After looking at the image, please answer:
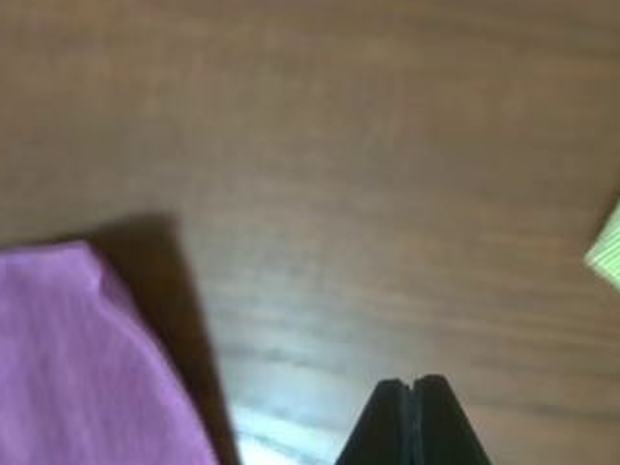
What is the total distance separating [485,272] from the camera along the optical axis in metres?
0.25

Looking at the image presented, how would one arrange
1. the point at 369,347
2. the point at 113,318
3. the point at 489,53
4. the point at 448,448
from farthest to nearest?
the point at 113,318
the point at 369,347
the point at 489,53
the point at 448,448

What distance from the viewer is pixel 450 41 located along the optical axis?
0.776 ft

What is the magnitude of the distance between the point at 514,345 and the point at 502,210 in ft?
0.18

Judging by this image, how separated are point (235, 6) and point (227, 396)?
162 millimetres

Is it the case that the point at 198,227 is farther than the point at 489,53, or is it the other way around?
the point at 198,227

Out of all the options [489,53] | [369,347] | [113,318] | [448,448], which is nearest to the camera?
[448,448]

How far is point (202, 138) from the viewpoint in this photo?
10.46 inches

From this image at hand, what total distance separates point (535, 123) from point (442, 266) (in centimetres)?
6.8

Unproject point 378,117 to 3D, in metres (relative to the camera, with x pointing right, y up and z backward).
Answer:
(0.028, 0.046, -0.248)

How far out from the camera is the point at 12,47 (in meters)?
0.28

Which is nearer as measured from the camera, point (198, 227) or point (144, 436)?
point (198, 227)

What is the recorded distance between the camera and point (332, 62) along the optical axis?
249 mm

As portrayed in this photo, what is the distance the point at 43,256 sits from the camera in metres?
0.29

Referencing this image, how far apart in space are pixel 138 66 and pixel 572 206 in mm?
185

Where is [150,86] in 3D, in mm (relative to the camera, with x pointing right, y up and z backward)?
(-65, 61, -268)

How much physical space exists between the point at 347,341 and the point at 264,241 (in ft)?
0.18

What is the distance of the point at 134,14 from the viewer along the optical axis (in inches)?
10.41

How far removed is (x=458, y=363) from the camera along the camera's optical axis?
0.837 feet

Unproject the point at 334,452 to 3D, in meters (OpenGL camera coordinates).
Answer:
(0.011, -0.093, -0.274)

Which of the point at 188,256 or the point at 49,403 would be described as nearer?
the point at 188,256

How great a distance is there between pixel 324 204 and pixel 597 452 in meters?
0.15

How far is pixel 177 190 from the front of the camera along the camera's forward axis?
0.27m
